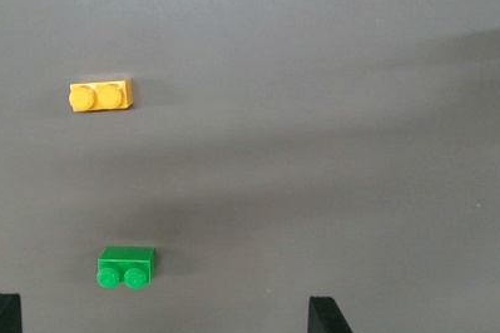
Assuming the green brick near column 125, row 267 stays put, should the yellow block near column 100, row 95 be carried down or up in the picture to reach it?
down
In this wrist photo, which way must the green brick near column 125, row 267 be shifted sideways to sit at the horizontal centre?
right
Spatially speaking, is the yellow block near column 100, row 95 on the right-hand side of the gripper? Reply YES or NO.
NO
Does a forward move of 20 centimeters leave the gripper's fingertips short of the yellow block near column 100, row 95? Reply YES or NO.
YES
